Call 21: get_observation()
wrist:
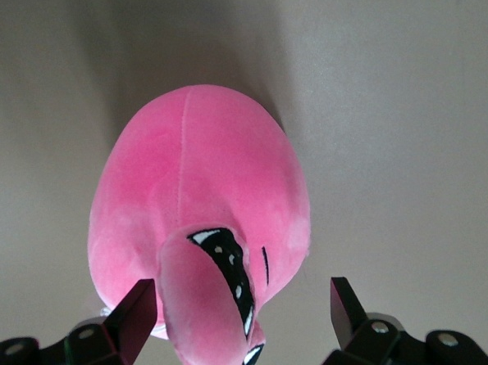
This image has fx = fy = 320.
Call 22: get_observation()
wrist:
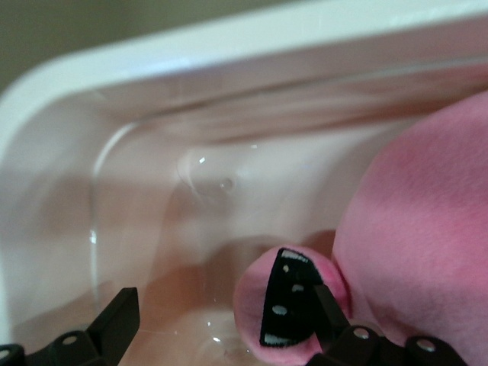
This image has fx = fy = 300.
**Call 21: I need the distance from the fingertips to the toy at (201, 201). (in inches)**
1.9in

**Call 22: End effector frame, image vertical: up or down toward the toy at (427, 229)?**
Up

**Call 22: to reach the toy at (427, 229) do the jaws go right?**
Yes

